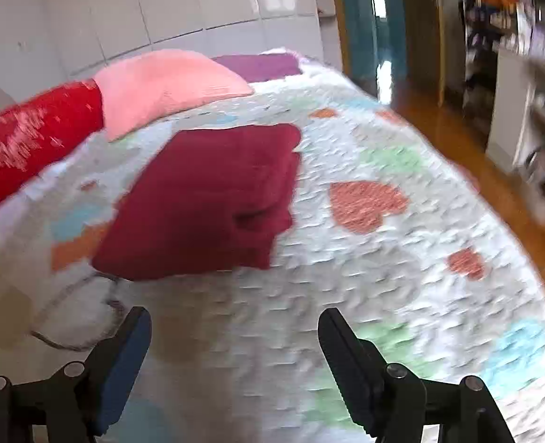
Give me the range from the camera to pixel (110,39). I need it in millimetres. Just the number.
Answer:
1676
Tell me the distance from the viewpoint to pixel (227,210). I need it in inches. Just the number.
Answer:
8.8
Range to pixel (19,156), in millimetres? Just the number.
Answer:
489
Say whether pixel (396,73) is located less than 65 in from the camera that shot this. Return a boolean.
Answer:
False
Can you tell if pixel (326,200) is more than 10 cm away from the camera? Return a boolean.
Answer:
True
